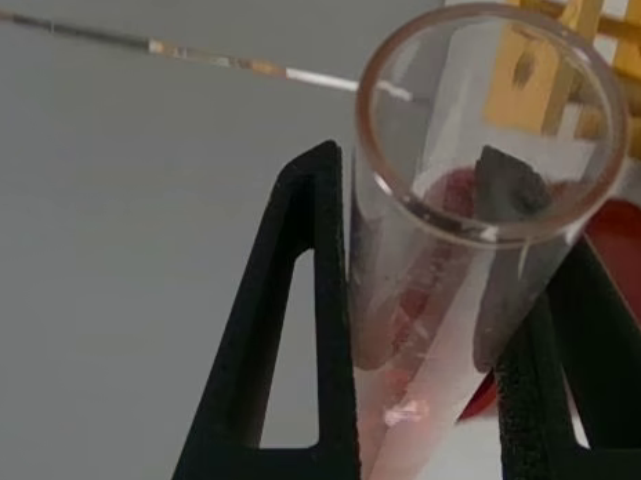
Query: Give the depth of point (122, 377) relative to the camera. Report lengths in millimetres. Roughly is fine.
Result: 472mm.
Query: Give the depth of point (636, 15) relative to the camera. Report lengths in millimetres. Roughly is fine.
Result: 327mm.
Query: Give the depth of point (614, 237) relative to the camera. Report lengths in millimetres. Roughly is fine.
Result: 282mm.
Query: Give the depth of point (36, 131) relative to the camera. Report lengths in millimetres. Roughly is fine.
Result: 417mm.
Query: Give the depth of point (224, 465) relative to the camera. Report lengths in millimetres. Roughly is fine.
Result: 82mm.
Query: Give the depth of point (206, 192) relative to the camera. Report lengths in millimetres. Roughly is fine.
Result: 460mm.
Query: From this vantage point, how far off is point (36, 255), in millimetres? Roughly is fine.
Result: 435mm.
